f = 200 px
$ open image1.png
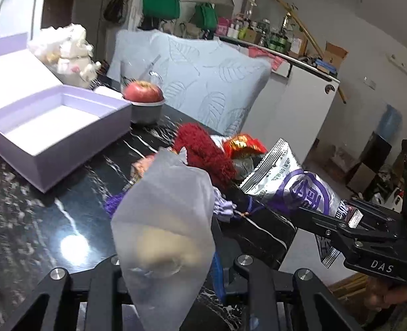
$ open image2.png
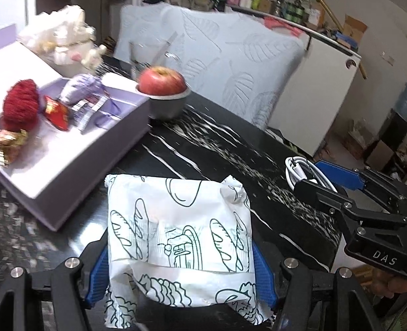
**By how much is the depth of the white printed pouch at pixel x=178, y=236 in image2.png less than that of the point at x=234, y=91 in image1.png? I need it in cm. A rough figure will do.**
46

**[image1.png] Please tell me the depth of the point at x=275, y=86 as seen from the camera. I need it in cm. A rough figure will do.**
147

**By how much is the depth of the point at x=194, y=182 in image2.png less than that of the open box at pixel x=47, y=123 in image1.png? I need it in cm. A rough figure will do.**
22

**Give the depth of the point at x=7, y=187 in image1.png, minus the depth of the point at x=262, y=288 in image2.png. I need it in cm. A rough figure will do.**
11

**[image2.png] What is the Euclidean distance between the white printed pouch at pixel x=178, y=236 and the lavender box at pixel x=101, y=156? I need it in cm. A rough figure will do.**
18

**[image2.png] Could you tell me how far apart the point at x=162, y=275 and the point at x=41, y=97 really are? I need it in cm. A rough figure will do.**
35

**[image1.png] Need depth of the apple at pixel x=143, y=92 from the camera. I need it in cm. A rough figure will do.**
36

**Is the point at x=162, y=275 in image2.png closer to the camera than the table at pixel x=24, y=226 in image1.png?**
Yes

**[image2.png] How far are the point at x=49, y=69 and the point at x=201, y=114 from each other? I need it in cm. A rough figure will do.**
34

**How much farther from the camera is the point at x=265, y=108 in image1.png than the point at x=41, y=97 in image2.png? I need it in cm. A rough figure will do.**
134

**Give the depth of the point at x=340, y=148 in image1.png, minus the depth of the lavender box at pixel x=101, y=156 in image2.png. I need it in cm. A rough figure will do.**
198

